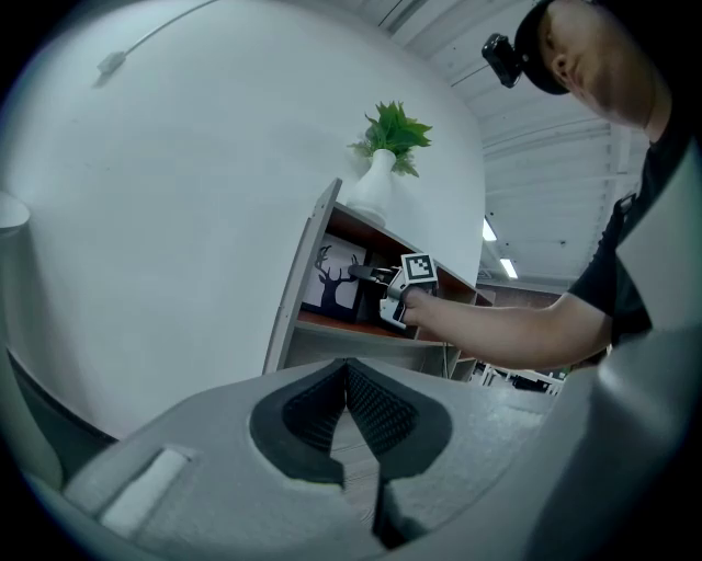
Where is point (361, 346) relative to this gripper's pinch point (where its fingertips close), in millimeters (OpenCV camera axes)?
(28, 157, 373)

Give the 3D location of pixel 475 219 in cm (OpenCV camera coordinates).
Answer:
(73.0, -34.0, 79.5)

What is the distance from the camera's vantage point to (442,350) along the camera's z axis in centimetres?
58.7

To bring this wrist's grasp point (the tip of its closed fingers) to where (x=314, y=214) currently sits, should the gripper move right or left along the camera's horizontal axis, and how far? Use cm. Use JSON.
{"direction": "left", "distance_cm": 8.3}

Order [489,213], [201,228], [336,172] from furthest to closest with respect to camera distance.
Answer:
[489,213], [336,172], [201,228]

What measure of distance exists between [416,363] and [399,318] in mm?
436

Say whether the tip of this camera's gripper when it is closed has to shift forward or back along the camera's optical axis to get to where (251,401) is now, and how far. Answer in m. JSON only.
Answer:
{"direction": "back", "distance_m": 0.056}

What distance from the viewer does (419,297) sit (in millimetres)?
319

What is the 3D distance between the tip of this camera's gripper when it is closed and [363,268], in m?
0.277

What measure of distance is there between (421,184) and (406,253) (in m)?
0.362

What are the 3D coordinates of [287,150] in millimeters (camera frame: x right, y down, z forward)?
(-153, -319, 339)

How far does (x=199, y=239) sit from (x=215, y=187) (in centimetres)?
12.0

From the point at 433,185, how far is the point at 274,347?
0.782 meters

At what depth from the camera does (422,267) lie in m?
0.320

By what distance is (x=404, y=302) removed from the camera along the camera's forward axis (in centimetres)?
33.2

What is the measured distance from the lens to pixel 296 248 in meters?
0.375

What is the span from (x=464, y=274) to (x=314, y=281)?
77.2 cm

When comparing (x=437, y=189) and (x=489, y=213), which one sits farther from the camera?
(x=489, y=213)

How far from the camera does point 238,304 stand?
32.6 centimetres

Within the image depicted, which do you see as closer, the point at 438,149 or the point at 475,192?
the point at 438,149

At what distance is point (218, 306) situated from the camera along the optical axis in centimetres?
30.6

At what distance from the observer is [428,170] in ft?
1.880

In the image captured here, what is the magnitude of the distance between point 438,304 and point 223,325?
462 mm

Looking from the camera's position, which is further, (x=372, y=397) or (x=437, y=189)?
(x=437, y=189)

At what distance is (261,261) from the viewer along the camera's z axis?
34.2 cm

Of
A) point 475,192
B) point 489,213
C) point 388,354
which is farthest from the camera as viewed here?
point 489,213

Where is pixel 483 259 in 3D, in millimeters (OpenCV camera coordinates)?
(3705, -527, 3850)
